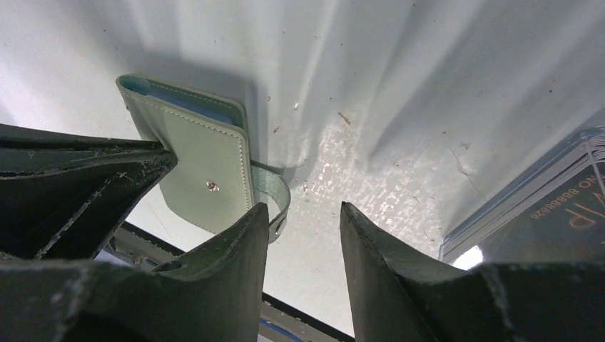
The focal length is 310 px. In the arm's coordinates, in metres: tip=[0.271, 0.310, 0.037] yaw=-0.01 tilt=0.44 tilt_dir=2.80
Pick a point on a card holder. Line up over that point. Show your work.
Card holder: at (187, 117)
Going straight down, the gripper lands at: (321, 178)
Error right in the picture ≈ -0.063 m
Error up in the picture ≈ 0.032 m
Picture right, in the arm's axes = (cos(yaw), sin(yaw)) = (cos(-0.01), sin(-0.01)) = (1.000, -0.010)
Picture up, in the arm's axes = (-sin(yaw), cos(yaw)) = (0.010, 1.000)
Move = error right × picture right + error up × picture up = -0.063 × (1.000, -0.010) + 0.032 × (0.010, 1.000) = (-0.063, 0.033) m
Target = tip + move = (0.271, 0.310) + (-0.063, 0.033) = (0.208, 0.343) m
Distance to move = √((-0.063)² + 0.033²) = 0.071 m
Lined up already (within 0.02 m)? 0.071 ≥ 0.02, so no
